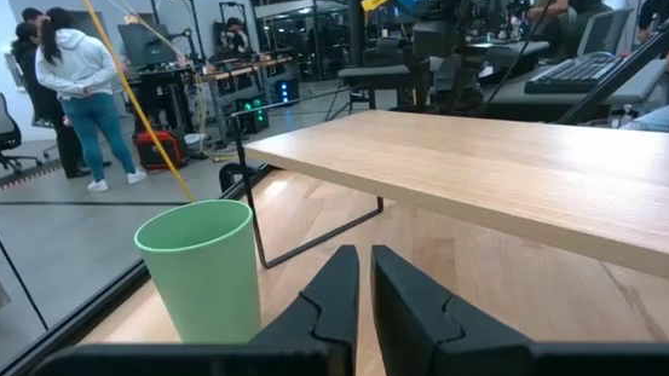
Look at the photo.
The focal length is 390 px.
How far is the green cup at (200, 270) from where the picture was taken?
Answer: 26.2 centimeters
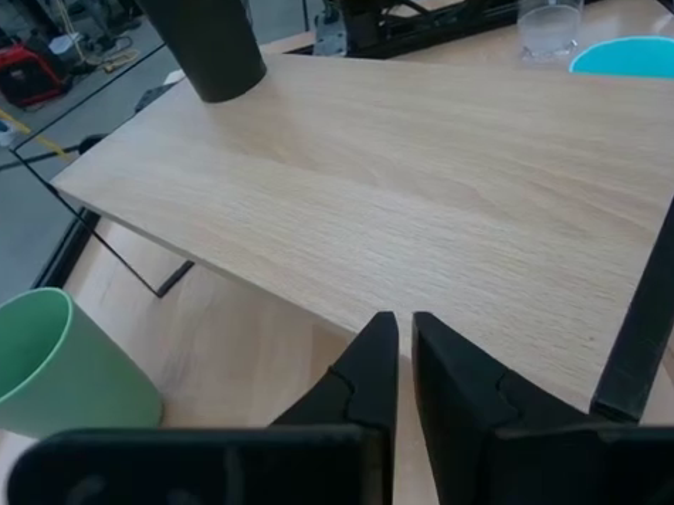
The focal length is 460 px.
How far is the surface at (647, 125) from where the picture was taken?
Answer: 20.5 centimeters
